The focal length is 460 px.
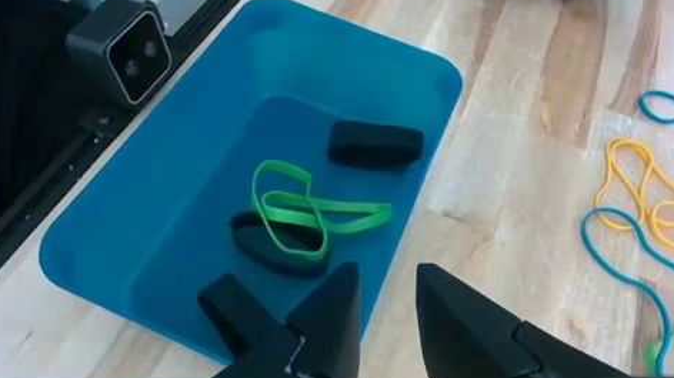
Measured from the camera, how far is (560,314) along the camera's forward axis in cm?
24.9

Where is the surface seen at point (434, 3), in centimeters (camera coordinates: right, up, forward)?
(8.0, 15.1, 38.2)

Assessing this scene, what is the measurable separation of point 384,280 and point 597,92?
229mm

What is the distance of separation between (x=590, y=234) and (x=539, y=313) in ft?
0.217

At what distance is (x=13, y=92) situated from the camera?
481 mm

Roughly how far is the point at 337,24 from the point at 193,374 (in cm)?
19.4

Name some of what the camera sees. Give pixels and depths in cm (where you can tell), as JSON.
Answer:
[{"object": "green band", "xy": [307, 214]}, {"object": "blue bin", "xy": [186, 140], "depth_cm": 24.6}]

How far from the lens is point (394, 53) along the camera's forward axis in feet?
0.838

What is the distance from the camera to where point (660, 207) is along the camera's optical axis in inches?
11.51

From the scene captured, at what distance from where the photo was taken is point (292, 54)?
0.289 meters

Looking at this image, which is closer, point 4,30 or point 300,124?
point 300,124

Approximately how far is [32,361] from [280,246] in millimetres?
126

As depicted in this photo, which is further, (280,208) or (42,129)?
(42,129)

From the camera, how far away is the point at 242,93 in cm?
28.7

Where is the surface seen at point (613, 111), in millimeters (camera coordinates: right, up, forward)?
(203, 57, 335)

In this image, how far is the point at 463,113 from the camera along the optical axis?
0.321 m

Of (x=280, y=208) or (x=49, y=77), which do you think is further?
(x=49, y=77)

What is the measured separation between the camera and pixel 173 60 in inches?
12.56
